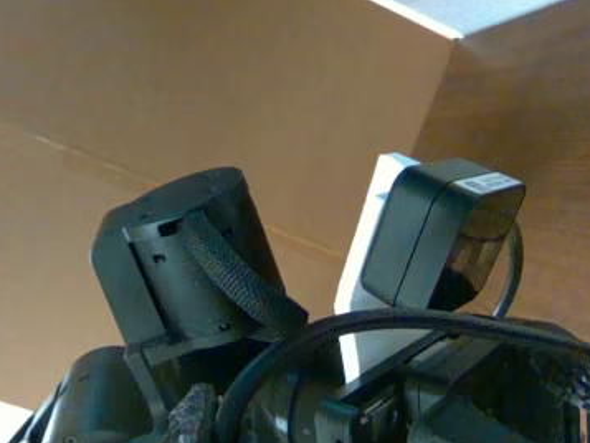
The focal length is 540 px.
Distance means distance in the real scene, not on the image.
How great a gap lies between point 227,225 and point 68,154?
663 millimetres

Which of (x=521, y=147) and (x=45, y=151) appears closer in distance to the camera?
(x=521, y=147)

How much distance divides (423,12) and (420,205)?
82.1 centimetres

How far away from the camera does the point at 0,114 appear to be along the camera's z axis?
0.744 meters

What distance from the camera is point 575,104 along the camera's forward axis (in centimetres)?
64.2

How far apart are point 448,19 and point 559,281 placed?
0.497m

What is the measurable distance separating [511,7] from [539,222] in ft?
1.145

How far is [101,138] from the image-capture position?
0.794 metres

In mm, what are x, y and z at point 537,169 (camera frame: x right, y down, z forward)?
(279, -61, 658)

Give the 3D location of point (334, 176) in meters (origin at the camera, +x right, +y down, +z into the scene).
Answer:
(0.064, -0.077, 0.920)

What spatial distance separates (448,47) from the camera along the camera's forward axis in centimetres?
95.2

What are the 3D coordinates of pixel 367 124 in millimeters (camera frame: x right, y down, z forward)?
(119, -163, 926)

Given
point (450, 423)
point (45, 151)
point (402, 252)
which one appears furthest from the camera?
point (45, 151)

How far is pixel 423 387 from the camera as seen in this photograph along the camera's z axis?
165 mm

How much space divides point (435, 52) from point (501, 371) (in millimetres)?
846

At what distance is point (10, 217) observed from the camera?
2.513 feet

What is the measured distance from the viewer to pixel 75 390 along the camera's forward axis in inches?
9.73

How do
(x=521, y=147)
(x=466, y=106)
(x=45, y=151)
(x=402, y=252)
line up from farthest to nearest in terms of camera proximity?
(x=466, y=106) > (x=45, y=151) > (x=521, y=147) > (x=402, y=252)

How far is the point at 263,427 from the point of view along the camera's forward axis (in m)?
0.074

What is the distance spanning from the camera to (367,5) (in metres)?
0.906

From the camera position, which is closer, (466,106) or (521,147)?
(521,147)

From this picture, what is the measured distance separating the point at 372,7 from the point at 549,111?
36.8 cm

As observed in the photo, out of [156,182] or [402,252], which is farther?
[156,182]
